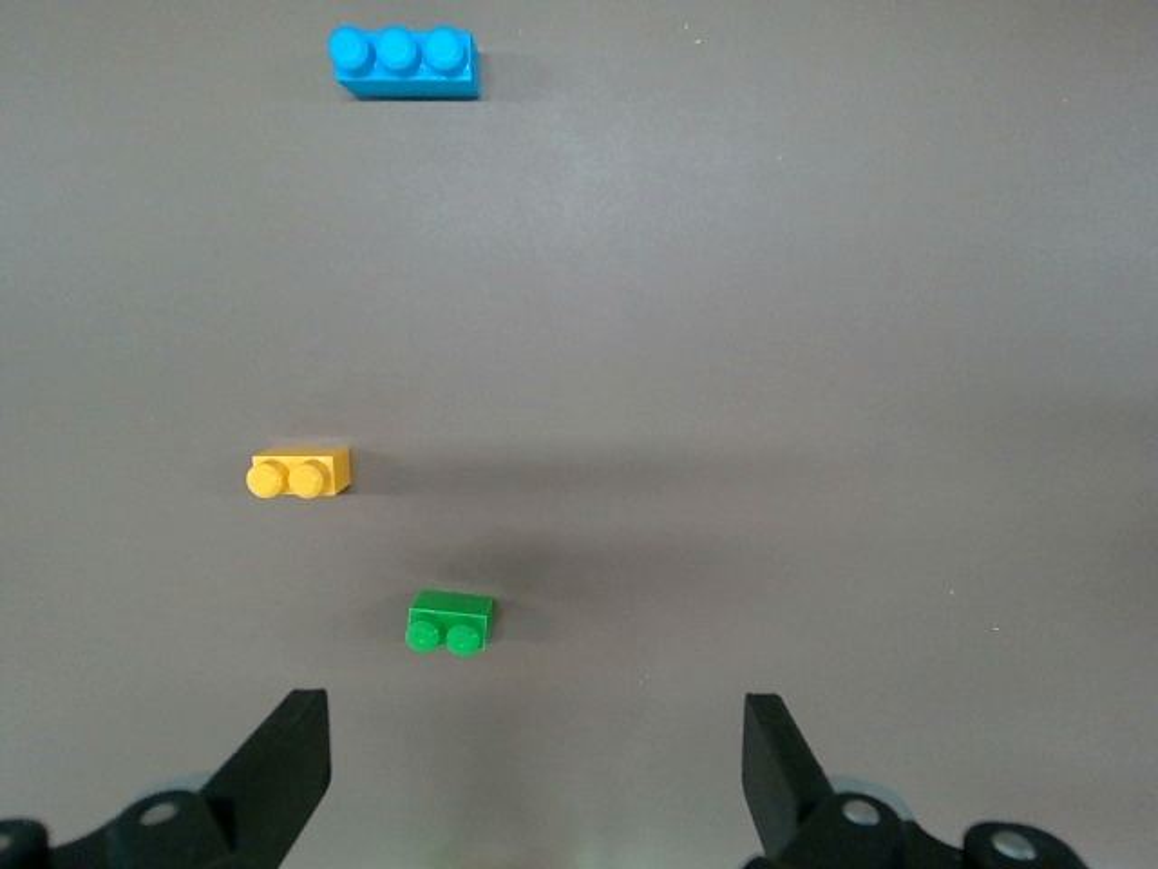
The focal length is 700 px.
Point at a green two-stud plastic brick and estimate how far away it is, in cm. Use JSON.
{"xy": [449, 621], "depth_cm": 55.5}
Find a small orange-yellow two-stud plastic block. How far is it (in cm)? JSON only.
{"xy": [299, 471], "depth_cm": 52.2}
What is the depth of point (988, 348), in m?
0.552
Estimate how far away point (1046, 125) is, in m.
0.521
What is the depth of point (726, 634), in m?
0.600
